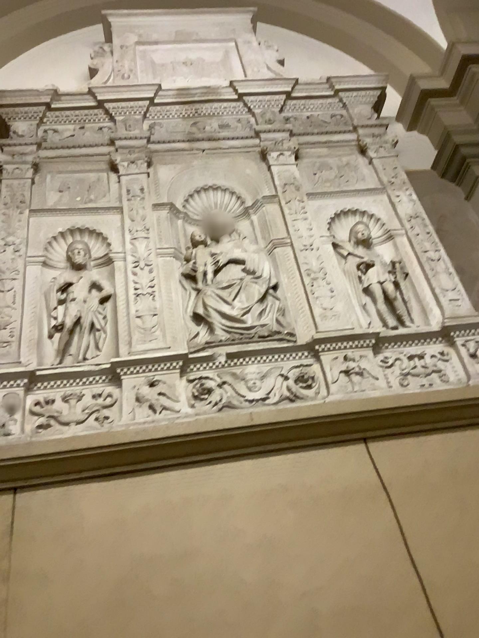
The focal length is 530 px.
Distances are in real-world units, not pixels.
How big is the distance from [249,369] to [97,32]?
118 inches

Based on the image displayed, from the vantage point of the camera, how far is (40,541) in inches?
64.8

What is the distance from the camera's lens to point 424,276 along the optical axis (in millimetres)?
2467

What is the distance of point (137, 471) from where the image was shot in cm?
179

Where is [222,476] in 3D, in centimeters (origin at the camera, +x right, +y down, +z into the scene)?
(-6, 54, 180)

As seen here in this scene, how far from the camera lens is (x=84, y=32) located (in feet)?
12.6

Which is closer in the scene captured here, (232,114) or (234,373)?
(234,373)

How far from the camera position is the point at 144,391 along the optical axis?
6.57 feet

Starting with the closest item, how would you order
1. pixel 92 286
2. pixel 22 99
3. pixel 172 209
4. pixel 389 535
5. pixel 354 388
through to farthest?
pixel 389 535, pixel 354 388, pixel 92 286, pixel 172 209, pixel 22 99

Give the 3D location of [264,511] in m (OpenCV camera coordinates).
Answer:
(0.08, 0.63, 1.75)

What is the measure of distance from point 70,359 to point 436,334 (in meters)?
1.52

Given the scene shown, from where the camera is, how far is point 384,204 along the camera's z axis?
2756mm

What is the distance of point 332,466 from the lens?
1.85m

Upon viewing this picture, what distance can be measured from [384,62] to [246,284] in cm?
232

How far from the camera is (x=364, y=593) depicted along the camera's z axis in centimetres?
162

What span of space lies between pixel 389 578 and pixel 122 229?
5.98ft

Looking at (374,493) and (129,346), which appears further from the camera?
(129,346)

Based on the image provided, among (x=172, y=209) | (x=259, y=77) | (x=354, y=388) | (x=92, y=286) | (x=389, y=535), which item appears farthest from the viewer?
(x=259, y=77)

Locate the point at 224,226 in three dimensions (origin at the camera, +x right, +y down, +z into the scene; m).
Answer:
(-0.08, -0.45, 2.62)

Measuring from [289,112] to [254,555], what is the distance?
2.43 metres

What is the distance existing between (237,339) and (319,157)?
1.34 metres

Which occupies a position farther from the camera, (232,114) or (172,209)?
(232,114)

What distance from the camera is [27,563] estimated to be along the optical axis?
1609 mm
